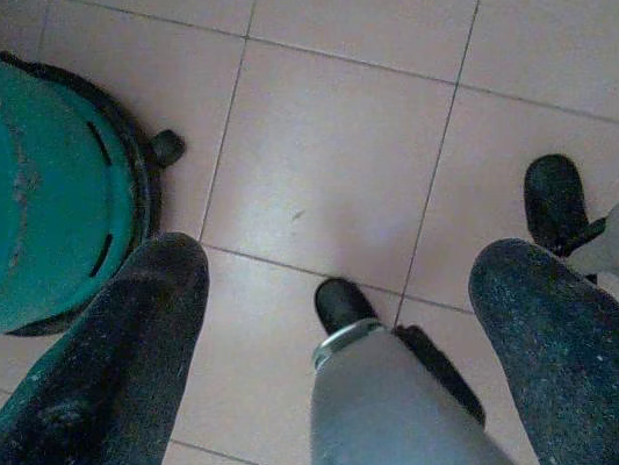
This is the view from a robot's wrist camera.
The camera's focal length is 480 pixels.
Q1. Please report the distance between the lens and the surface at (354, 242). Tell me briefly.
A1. Maybe 64.2 cm.

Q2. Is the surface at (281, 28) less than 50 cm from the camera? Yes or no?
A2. no

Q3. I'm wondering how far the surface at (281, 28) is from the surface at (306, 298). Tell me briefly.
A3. Around 36.4 cm.

